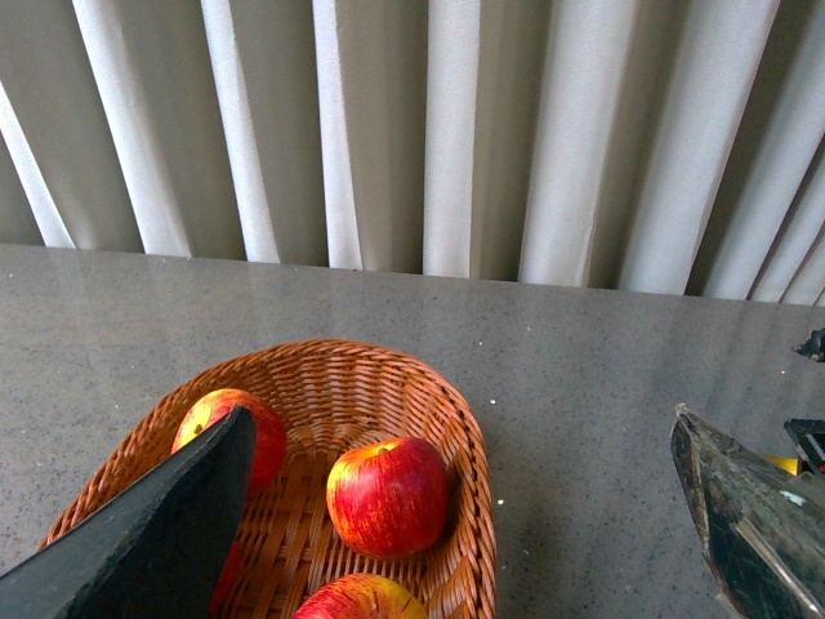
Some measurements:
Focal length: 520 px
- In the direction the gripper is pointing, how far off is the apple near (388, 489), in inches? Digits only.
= 4.7
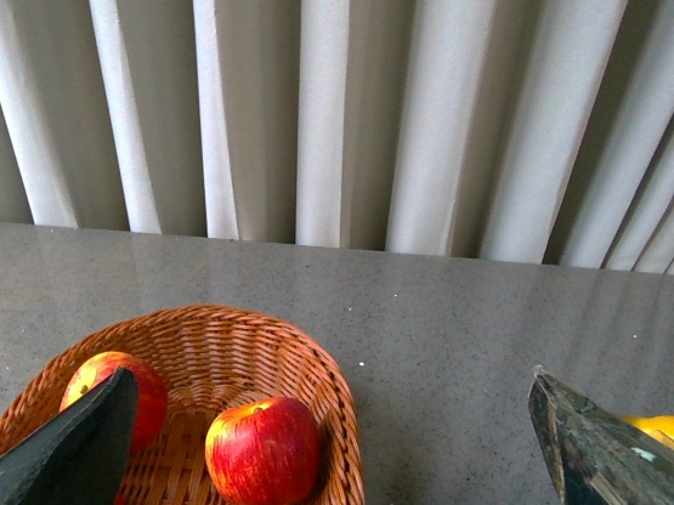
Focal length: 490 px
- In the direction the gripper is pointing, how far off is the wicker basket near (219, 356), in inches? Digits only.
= 10.5
